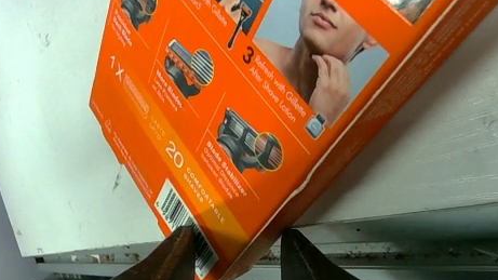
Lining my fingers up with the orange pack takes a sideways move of 8 millimetres to the right.
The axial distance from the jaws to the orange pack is 10 millimetres.
